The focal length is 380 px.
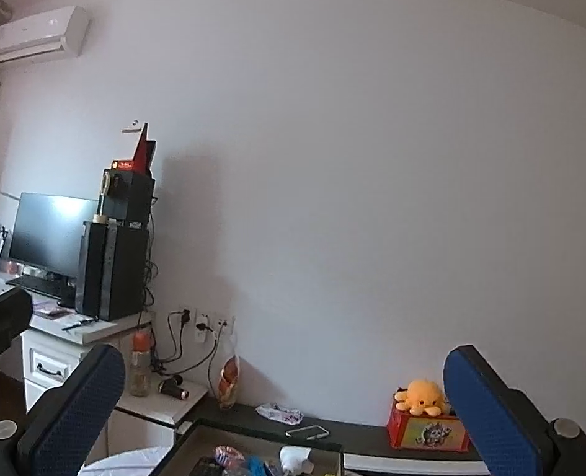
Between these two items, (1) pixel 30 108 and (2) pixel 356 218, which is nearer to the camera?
(2) pixel 356 218

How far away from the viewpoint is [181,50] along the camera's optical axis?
1.666 metres

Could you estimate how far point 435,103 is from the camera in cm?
153.0

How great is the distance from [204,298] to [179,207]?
0.405 metres

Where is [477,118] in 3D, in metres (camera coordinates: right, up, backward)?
(0.824, 0.534, -1.508)

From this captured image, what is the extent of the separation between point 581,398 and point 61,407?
2.111 m

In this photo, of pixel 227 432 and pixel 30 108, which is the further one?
pixel 30 108

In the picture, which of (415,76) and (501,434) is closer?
(501,434)

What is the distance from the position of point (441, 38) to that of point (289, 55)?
0.731 metres

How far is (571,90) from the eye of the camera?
4.795 ft

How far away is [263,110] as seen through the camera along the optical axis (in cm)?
159.9

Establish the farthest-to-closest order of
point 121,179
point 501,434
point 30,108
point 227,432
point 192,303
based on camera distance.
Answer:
point 30,108
point 192,303
point 121,179
point 227,432
point 501,434

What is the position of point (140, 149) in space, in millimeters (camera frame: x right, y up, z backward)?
(-601, 353, -1401)

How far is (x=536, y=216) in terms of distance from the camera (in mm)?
1457

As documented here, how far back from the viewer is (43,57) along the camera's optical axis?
1732 millimetres

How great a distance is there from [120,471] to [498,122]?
5.950 feet

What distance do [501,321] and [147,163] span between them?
64.36 inches

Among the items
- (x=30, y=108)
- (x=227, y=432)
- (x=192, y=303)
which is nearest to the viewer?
(x=227, y=432)

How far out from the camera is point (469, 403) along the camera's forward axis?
0.328 feet

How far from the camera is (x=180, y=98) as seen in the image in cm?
164.4

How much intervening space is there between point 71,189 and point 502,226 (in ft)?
6.672

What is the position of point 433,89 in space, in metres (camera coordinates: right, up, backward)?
(0.628, 0.660, -1.534)

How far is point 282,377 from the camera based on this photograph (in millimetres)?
1519
